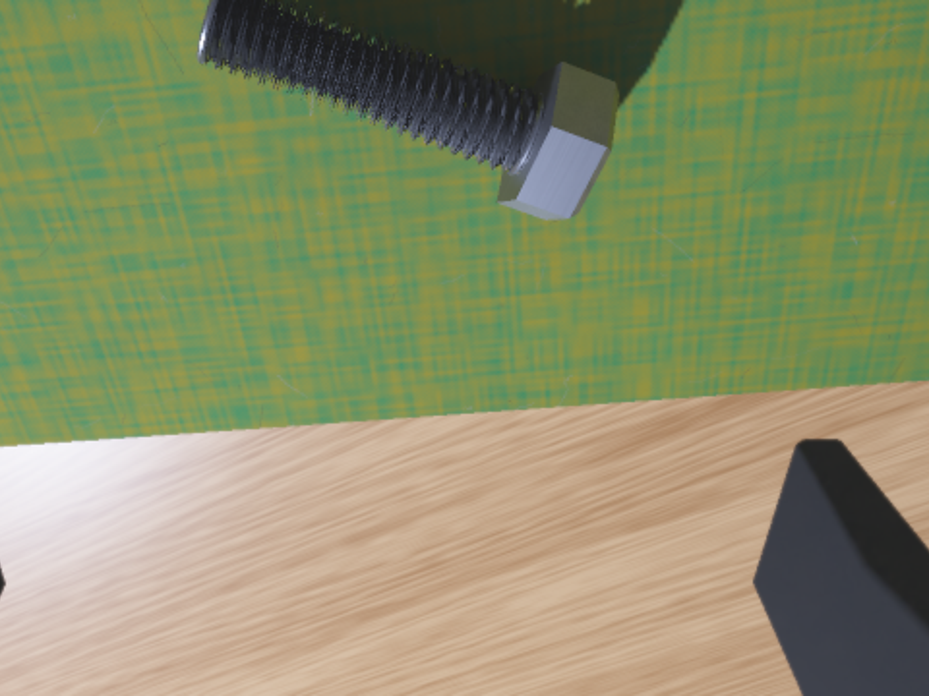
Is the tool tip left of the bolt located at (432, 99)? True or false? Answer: true
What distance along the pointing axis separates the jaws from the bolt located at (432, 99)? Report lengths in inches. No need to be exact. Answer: 5 inches
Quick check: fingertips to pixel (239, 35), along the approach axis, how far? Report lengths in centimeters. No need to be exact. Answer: 13 centimeters
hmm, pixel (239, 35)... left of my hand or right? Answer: left
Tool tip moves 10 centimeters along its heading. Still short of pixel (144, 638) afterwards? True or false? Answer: true
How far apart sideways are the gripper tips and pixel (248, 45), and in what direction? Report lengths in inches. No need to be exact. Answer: 1 inch to the left
